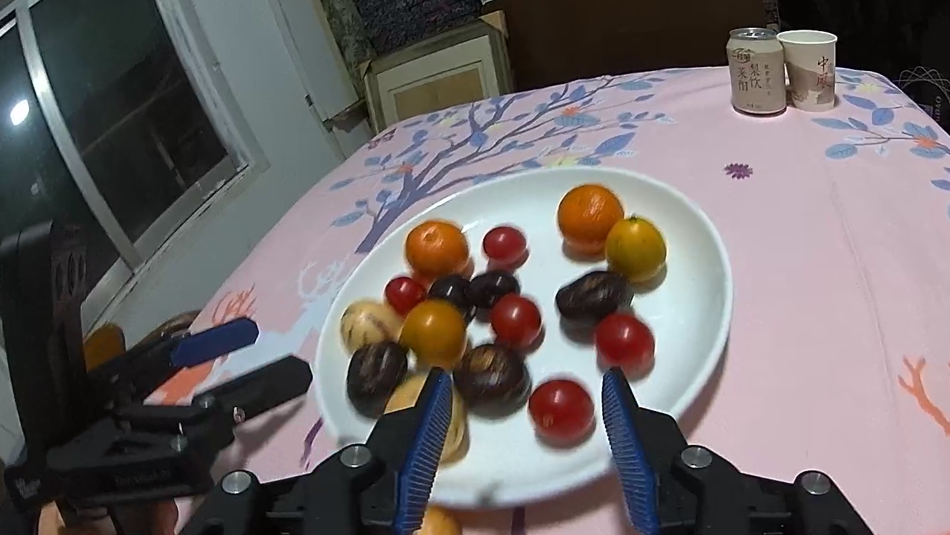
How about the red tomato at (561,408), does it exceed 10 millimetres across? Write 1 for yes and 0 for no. 1
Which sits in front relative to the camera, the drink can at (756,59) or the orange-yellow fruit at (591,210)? The orange-yellow fruit
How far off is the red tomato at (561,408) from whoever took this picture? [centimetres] Approximately 17 centimetres
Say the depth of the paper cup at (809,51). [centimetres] Approximately 32 centimetres
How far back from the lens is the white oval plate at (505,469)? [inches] Approximately 7 inches
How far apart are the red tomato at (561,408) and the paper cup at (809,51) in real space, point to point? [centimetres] Approximately 43 centimetres
